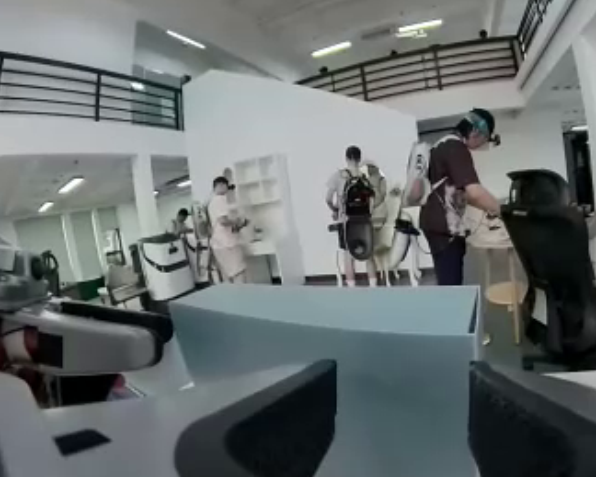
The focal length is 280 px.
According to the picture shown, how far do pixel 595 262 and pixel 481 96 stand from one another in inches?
129.03

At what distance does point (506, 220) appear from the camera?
0.95 metres

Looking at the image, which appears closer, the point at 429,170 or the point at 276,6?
the point at 429,170

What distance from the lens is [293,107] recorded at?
12.015 feet

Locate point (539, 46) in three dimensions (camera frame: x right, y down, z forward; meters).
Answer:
(2.498, -2.225, 1.889)

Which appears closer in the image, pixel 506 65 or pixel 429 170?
pixel 429 170

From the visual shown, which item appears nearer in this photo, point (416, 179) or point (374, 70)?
point (416, 179)

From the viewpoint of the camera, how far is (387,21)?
5.92 m

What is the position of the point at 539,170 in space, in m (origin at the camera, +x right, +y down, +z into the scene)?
(0.798, -0.237, 0.680)

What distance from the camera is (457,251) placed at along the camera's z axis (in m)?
1.44

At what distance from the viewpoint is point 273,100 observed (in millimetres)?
3802

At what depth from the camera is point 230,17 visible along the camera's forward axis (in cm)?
568.7

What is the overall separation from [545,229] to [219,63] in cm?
819.8

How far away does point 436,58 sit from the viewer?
12.674 feet

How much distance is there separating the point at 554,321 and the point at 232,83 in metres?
4.78

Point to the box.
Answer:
[363,360]

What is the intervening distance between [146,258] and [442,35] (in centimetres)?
831.7

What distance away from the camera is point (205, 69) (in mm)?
7008
